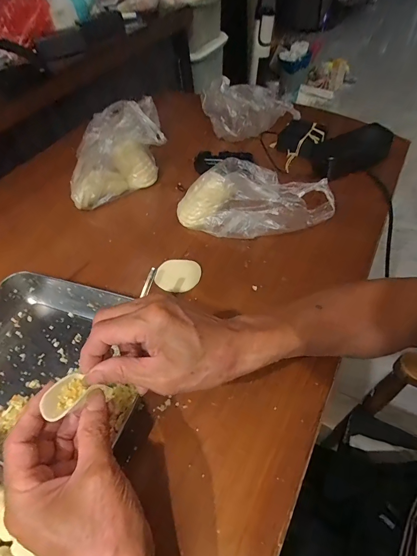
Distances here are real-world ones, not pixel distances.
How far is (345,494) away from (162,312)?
0.416 m

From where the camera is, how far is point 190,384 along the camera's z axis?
9.93 inches

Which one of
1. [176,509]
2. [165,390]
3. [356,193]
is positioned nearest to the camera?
[165,390]

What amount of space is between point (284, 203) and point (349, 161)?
21.3 centimetres

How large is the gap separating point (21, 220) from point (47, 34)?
0.688 m

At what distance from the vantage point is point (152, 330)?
24.1cm

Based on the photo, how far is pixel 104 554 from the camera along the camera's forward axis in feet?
0.629

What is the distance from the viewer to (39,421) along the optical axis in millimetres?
240

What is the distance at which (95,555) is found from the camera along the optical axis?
19.1cm

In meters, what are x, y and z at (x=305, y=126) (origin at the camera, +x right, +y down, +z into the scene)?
(0.200, -0.312, 0.660)

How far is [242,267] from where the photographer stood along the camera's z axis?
473mm

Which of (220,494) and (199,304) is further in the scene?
(199,304)

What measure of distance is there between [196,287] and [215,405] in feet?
0.539

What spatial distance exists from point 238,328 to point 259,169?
371 millimetres

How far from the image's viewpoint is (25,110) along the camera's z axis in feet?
2.667

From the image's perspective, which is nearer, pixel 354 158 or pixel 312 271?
pixel 312 271

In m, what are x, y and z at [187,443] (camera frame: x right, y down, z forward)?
(-0.022, 0.168, 0.325)

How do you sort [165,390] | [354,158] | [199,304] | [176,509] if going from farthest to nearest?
[354,158] > [199,304] > [176,509] > [165,390]

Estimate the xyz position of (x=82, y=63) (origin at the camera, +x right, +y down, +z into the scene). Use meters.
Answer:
(-0.373, -0.634, 0.947)

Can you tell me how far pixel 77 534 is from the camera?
0.195 meters

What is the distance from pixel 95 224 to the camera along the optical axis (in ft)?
2.000

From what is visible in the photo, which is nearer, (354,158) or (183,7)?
(354,158)

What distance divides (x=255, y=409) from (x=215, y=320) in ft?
0.414
